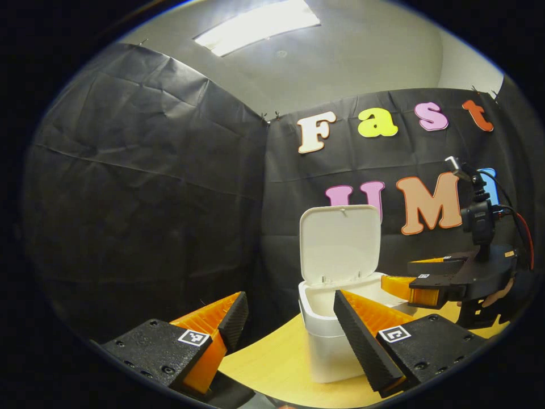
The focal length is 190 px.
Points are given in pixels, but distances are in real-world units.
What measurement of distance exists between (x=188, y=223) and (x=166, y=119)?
487mm

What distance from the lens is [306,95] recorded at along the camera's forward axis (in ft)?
7.068

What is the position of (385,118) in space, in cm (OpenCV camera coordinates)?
(67.5, -60.5, 81.9)

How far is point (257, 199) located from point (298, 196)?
266mm

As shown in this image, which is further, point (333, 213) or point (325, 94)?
point (325, 94)

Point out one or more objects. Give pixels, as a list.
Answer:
- yellow wooden desktop (272, 366)

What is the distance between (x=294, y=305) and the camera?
3.314 ft

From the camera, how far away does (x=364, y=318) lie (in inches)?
3.10

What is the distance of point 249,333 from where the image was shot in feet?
3.208

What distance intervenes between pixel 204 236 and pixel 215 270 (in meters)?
0.183

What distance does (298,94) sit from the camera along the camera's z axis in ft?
7.198

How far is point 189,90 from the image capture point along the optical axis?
0.631 metres

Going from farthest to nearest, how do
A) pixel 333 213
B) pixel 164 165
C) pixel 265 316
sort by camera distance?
pixel 265 316
pixel 164 165
pixel 333 213

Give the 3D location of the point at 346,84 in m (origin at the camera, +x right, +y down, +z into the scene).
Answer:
(0.951, -1.867, 1.770)

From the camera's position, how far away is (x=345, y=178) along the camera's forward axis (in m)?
0.957

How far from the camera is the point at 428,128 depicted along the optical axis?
0.640 meters

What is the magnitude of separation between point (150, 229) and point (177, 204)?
0.160 m

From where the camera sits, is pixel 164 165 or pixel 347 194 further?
pixel 347 194
